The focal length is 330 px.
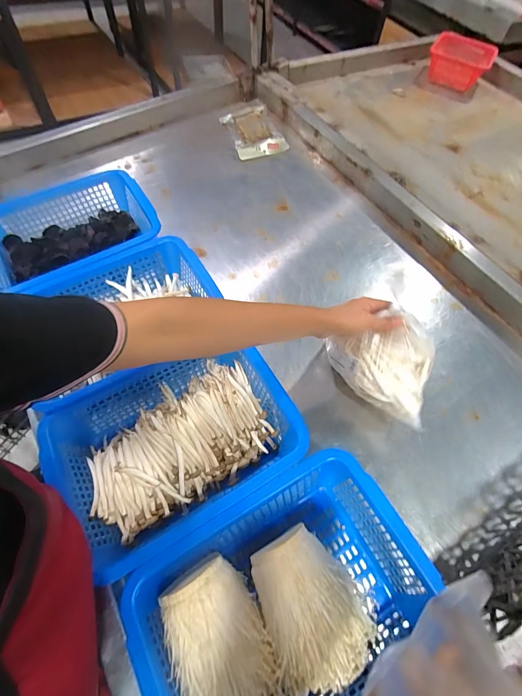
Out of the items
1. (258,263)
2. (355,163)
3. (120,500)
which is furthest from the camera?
(355,163)

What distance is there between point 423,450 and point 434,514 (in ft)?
0.291

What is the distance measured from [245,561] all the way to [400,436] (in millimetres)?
289

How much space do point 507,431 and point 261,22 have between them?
1103 millimetres

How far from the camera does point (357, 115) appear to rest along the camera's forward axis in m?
0.937

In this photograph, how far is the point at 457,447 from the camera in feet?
1.646

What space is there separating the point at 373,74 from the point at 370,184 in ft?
2.162

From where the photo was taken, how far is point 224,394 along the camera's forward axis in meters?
0.482

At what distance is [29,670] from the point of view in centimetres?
19.8

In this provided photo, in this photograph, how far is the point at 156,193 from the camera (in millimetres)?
791

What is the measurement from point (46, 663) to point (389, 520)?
33.1 centimetres

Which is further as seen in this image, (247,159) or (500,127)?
(500,127)

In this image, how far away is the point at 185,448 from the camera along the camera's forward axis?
45.2 cm

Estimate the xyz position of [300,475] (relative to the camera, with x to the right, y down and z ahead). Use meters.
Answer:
(0.048, 0.155, 0.400)

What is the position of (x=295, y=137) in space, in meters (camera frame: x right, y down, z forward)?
(0.088, -0.536, 0.856)

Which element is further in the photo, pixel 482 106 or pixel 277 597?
pixel 482 106

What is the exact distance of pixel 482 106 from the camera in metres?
1.056

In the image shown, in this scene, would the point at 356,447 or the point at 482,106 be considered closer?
the point at 356,447

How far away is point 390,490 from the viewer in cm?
47.3

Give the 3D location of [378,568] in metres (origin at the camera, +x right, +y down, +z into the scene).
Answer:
(0.149, 0.281, 0.414)

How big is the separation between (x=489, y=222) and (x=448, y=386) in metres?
0.456

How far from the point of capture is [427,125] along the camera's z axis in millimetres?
971

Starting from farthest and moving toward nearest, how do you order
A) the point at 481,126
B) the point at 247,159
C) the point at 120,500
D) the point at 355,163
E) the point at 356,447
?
the point at 481,126
the point at 247,159
the point at 355,163
the point at 356,447
the point at 120,500
